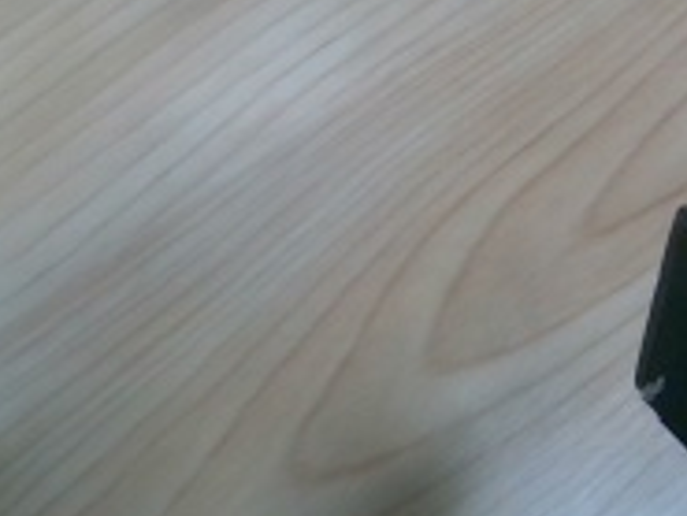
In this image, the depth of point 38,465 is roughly 11.1 centimeters.
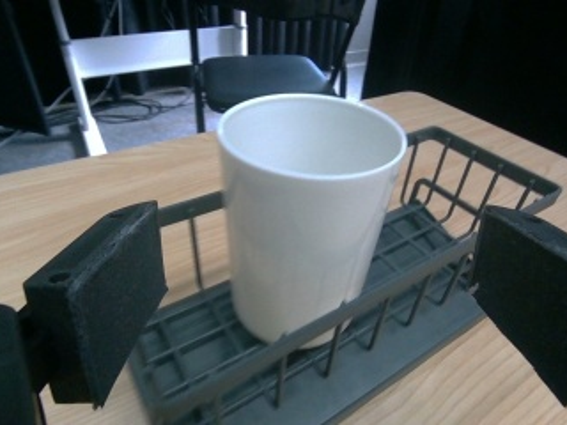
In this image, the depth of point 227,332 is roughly 20.4 centimeters.
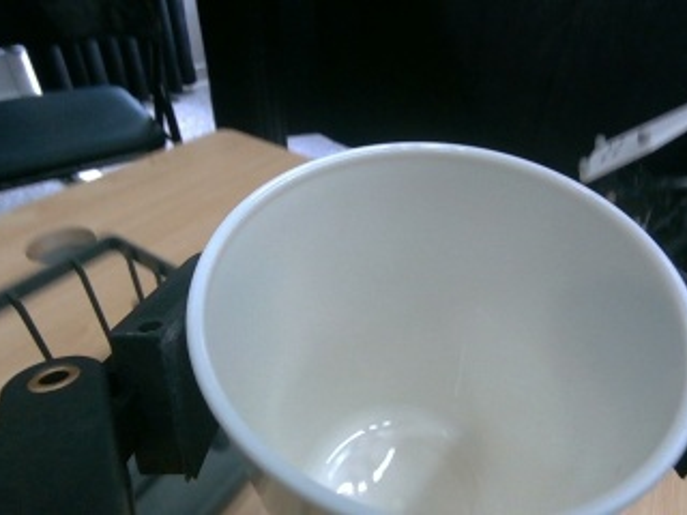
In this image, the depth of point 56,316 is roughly 33.4 centimeters.
